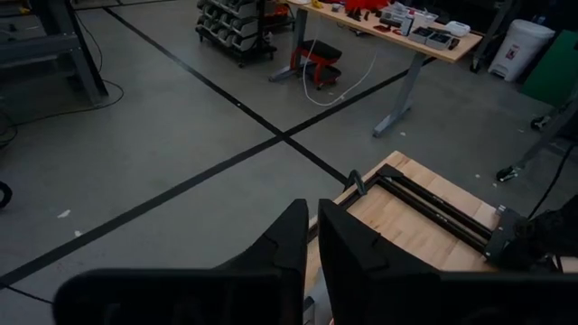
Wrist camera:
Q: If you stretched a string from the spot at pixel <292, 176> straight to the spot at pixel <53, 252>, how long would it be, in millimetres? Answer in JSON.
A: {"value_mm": 1426}
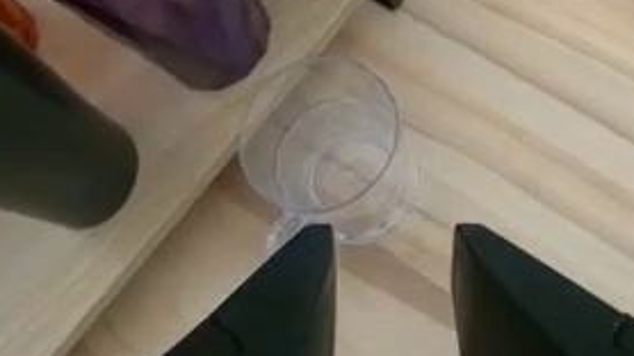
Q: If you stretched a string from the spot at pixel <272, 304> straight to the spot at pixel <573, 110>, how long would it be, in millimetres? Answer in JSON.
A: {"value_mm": 342}
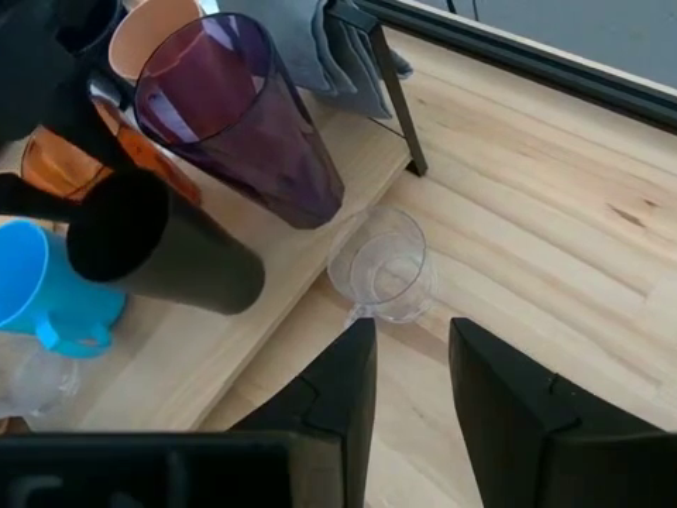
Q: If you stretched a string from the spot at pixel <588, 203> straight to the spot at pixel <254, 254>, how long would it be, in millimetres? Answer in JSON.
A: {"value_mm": 286}
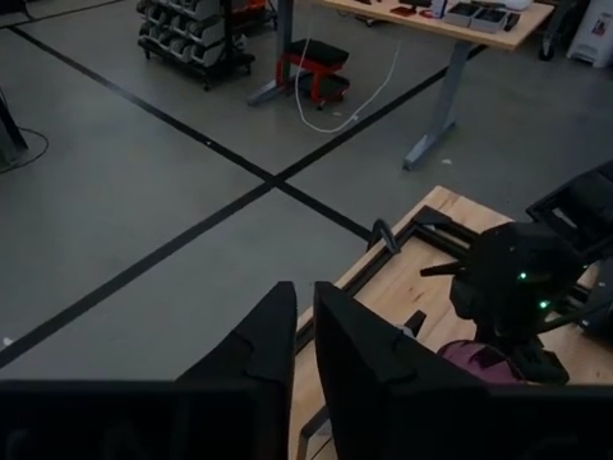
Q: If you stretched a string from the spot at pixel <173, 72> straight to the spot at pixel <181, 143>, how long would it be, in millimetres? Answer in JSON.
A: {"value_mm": 1162}
